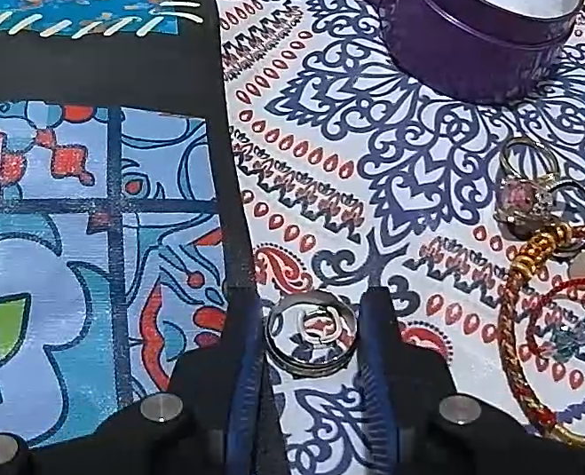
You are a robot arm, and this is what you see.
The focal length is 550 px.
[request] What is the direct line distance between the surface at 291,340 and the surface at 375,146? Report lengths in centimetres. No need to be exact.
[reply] ~6cm
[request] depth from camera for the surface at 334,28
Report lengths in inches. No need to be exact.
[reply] ~7in
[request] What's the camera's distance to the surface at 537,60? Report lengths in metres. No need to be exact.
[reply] ~0.15m
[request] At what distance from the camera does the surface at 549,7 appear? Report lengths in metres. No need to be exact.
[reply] ~0.16m
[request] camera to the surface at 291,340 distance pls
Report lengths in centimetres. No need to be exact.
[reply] ~13cm
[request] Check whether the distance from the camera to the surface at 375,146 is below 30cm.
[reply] yes
